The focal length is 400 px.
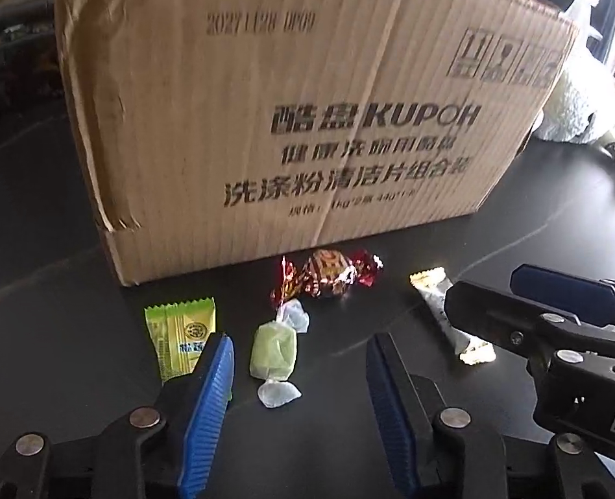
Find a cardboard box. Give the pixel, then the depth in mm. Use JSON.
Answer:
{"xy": [303, 93], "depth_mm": 129}

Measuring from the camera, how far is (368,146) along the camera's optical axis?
0.537ft

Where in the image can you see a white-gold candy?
(440, 313)

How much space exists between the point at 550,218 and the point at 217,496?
306 mm

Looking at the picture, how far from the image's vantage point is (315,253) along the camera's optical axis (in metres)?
0.195

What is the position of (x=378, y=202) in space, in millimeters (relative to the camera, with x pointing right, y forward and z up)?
(36, 201, 24)

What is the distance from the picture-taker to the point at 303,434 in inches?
6.02

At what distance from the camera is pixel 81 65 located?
8.9 centimetres

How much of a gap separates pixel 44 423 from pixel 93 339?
0.153ft

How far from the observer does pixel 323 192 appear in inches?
6.98

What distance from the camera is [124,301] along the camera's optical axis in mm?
176

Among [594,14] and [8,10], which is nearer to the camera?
[8,10]

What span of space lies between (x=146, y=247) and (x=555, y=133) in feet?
1.375

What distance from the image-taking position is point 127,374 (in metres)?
0.154

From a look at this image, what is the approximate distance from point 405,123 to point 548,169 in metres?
0.268

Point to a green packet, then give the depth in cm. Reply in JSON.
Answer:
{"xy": [177, 339], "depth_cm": 15.7}

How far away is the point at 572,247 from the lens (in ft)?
0.879

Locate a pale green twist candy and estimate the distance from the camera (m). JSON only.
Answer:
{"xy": [274, 352], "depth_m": 0.164}

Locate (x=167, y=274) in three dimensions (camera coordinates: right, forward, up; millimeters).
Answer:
(-66, 182, -12)

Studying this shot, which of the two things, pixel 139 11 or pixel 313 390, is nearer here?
pixel 139 11

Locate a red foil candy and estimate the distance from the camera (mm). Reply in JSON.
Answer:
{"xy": [329, 275], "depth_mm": 186}

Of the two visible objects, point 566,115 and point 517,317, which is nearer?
point 517,317
